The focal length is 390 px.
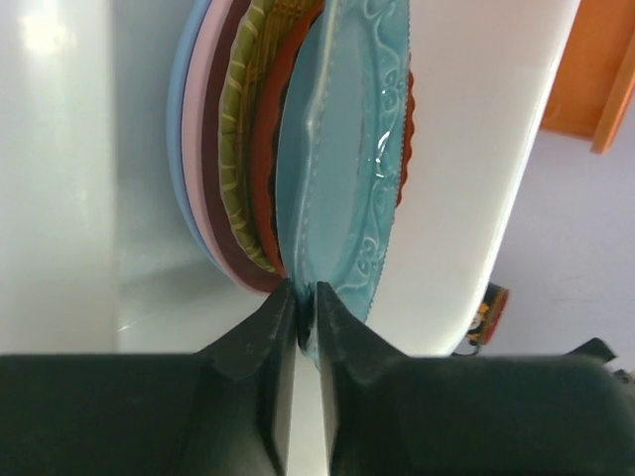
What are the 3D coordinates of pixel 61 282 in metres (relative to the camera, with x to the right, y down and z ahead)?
(-0.108, 0.018, 0.167)

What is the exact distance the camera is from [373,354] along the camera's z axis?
0.079m

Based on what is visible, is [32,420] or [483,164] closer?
[32,420]

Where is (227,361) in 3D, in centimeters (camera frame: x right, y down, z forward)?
(-1.6, 2.3, 7.4)

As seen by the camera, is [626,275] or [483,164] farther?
[626,275]

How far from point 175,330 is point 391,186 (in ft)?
0.499

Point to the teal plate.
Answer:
[347,149]

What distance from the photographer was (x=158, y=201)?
194 mm

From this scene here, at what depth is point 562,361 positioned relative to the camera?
3.4cm

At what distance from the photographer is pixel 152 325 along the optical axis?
219 millimetres

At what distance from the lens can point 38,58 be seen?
0.138 m

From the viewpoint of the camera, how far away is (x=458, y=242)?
12.30 inches

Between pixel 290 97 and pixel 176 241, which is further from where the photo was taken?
pixel 176 241

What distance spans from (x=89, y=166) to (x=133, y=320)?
3.42 inches

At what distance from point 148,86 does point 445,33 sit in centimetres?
21.5

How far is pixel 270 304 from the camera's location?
114 mm

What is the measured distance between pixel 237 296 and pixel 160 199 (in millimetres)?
96

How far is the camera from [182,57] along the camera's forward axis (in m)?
0.136
